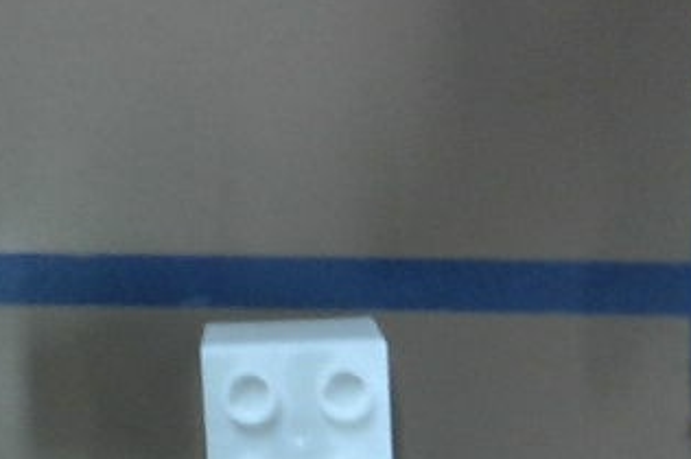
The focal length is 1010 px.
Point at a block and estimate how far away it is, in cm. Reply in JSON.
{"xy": [298, 453], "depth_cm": 17.8}
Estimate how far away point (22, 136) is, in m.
0.20
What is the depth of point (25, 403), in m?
0.20
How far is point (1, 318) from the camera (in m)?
0.20
